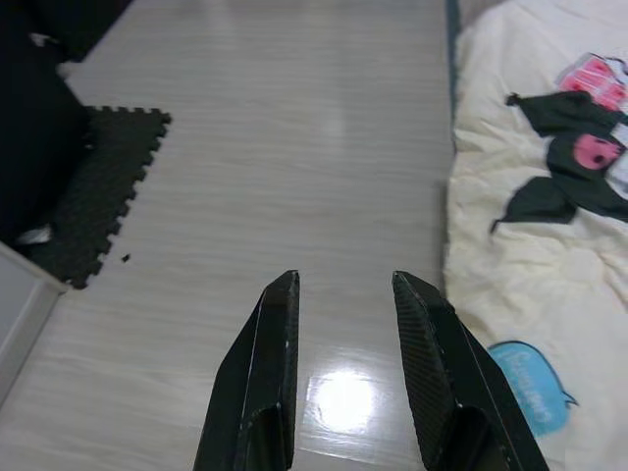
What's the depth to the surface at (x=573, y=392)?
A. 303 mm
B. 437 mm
A
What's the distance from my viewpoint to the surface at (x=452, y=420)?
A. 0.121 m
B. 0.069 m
B
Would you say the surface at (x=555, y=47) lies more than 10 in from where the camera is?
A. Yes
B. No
A
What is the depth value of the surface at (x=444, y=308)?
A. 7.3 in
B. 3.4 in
B
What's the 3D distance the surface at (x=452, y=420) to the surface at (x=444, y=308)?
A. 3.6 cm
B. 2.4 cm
B
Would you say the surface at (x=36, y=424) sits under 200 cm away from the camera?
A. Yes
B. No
A
